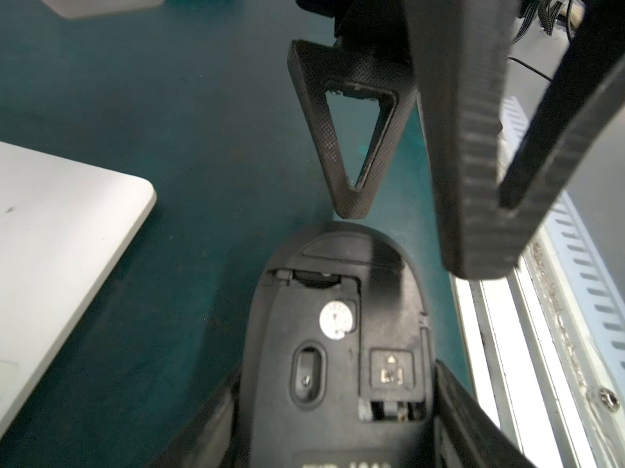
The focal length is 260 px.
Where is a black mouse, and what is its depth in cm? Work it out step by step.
Pixel: (334, 324)
Endpoints: (245, 344), (431, 345)
Size in pixels = sqrt((431 - 245)^2 + (345 - 344)^2) = 186 px
Actual size: about 5.2 cm
Depth = focal length * actual size / size in pixels = 260 * 5.2 / 186 = 7.3 cm
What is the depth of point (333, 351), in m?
0.070
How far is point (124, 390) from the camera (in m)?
0.101
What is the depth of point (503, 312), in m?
0.160
